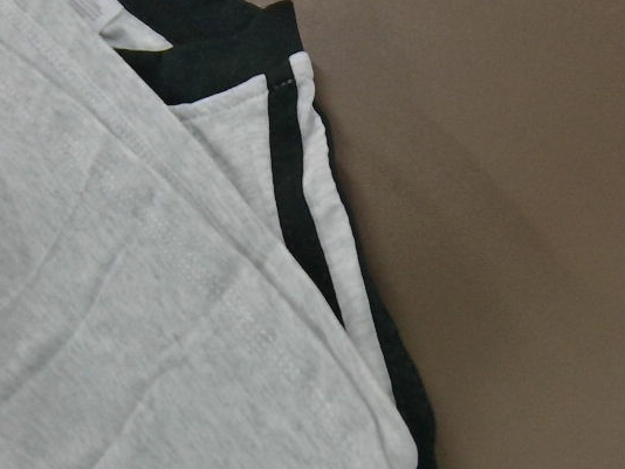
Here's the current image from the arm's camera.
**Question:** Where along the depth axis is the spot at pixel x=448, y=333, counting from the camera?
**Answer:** 19.4 centimeters

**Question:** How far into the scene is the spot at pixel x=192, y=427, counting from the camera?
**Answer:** 19.4 centimeters

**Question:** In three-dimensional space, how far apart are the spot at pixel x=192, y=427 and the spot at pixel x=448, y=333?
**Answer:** 9.8 centimeters

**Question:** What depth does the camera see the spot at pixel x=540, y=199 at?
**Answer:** 19.2 centimeters

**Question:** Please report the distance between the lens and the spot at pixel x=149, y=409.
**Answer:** 19.9 centimeters

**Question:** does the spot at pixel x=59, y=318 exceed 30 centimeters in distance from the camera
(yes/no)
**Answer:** No

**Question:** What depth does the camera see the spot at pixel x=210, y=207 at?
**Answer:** 20.4 centimeters

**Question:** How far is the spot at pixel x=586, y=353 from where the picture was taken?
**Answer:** 18.7 centimeters

